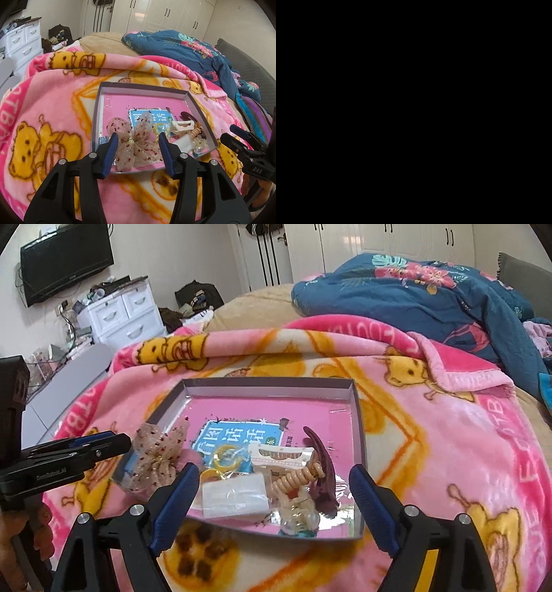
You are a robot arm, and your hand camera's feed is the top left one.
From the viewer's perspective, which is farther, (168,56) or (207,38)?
(207,38)

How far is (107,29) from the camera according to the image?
7.232 ft

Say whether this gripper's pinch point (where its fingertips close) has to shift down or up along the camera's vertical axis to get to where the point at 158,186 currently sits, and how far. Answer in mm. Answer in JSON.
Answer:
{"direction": "down", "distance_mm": 113}

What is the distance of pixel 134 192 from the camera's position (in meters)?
0.147

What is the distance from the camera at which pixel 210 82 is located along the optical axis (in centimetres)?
50.9

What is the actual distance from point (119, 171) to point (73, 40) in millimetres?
3206

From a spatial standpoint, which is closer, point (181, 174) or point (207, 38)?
point (181, 174)

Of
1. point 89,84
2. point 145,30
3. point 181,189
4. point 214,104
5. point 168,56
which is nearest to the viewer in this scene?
point 181,189

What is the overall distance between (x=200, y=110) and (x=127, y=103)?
23.3cm

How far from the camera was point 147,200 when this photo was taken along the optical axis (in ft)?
0.457

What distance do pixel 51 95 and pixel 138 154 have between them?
0.936 feet

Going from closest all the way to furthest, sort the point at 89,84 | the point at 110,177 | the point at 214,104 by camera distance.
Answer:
the point at 110,177 → the point at 89,84 → the point at 214,104

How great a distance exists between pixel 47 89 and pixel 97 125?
0.683 feet

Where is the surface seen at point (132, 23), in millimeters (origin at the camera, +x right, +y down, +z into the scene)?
(-134, -1960, 1799)

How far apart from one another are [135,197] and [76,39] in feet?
11.097

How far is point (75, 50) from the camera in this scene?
0.386 metres

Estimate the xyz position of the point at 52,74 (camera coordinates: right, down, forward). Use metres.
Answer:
(-0.265, -0.110, 0.236)

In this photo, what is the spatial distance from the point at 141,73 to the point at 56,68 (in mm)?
333

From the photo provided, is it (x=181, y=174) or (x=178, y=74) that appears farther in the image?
(x=178, y=74)

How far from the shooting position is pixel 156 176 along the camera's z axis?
17.9 centimetres

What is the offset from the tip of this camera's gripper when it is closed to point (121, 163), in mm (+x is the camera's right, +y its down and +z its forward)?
(-27, 50, 21)

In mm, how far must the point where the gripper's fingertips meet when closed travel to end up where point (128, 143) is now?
43

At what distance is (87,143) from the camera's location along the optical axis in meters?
0.193

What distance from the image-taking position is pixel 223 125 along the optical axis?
32.9cm

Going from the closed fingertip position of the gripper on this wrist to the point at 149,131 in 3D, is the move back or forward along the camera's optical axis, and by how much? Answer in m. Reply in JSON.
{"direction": "forward", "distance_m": 0.059}

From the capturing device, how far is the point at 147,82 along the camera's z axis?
392 millimetres

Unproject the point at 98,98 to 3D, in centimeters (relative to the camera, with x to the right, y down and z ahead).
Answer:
(-9.6, -2.8, 24.6)
